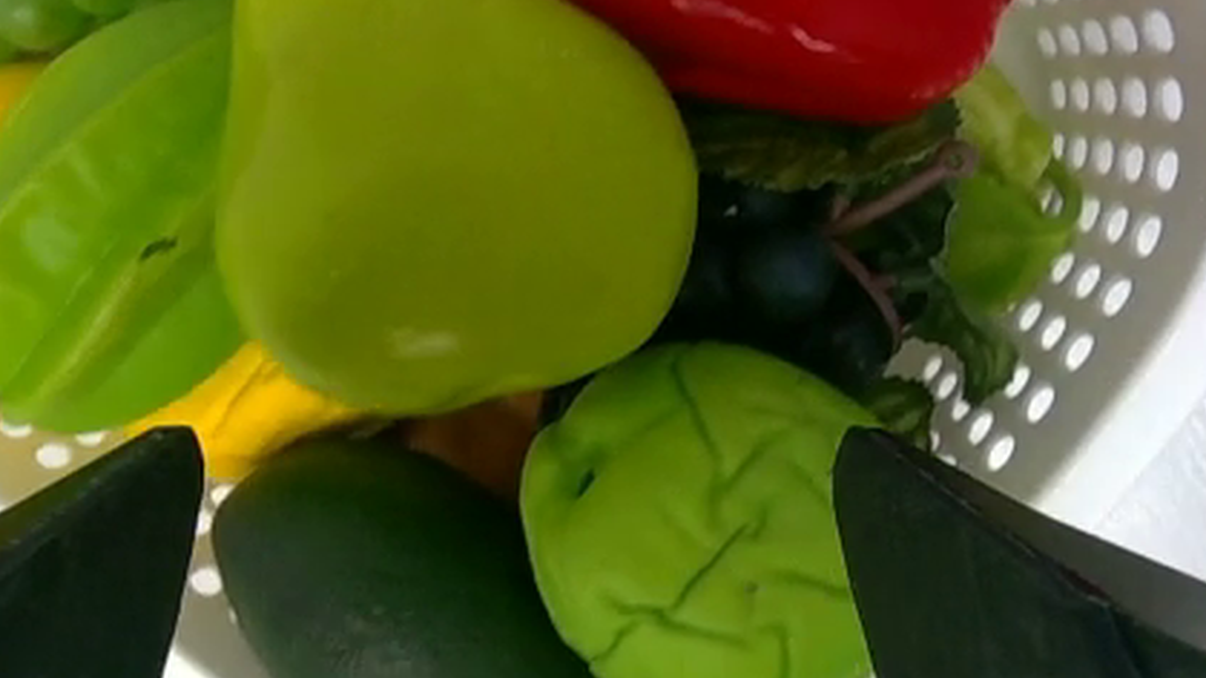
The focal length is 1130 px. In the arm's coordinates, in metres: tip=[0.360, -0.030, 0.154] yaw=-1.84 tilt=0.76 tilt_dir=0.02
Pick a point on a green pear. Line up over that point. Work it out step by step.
Green pear: pixel (460, 185)
Spot straight below the gripper: (564, 398)
Gap right in the image ~ -0.011 m
Gap up in the image ~ 0.034 m
Image right, in the arm's axes = (cos(yaw), sin(yaw)) = (cos(-1.84), sin(-1.84)) = (-0.266, -0.964)
Image up, in the arm's axes = (-sin(yaw), cos(yaw)) = (0.964, -0.266)
Move = gap right * image right + gap up * image up = -0.011 * (-0.266, -0.964) + 0.034 * (0.964, -0.266) = (0.036, 0.002) m
Target = tip + move = (0.360, -0.030) + (0.036, 0.002) = (0.396, -0.028) m
Distance to move = sqrt(0.036**2 + 0.002**2) = 0.036 m
Lined up before moving (within 0.02 m)? 0.036 >= 0.02, so no
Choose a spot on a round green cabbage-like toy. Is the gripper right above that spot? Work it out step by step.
Round green cabbage-like toy: pixel (676, 495)
Spot straight below the gripper: (564, 398)
Gap right in the image ~ 0.018 m
Gap up in the image ~ -0.016 m
Image right, in the arm's axes = (cos(yaw), sin(yaw)) = (cos(-1.84), sin(-1.84)) = (-0.266, -0.964)
Image up, in the arm's axes = (-sin(yaw), cos(yaw)) = (0.964, -0.266)
Move = gap right * image right + gap up * image up = 0.018 * (-0.266, -0.964) + (-0.016) * (0.964, -0.266) = (-0.020, -0.013) m
Target = tip + move = (0.360, -0.030) + (-0.020, -0.013) = (0.340, -0.043) m
Distance to move = sqrt((-0.020)**2 + (-0.013)**2) = 0.024 m
Lined up (within 0.02 m)? 0.024 >= 0.02, so no
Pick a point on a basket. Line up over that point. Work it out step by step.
Basket: pixel (1150, 35)
Spot straight below the gripper: (564, 398)
Gap right in the image ~ 0.093 m
Gap up in the image ~ 0.058 m
Image right, in the arm's axes = (cos(yaw), sin(yaw)) = (cos(-1.84), sin(-1.84)) = (-0.266, -0.964)
Image up, in the arm's axes = (-sin(yaw), cos(yaw)) = (0.964, -0.266)
Move = gap right * image right + gap up * image up = 0.093 * (-0.266, -0.964) + 0.058 * (0.964, -0.266) = (0.031, -0.105) m
Target = tip + move = (0.360, -0.030) + (0.031, -0.105) = (0.391, -0.135) m
Distance to move = sqrt(0.031**2 + (-0.105)**2) = 0.109 m
Lined up before moving (within 0.02 m)? 0.109 >= 0.02, so no
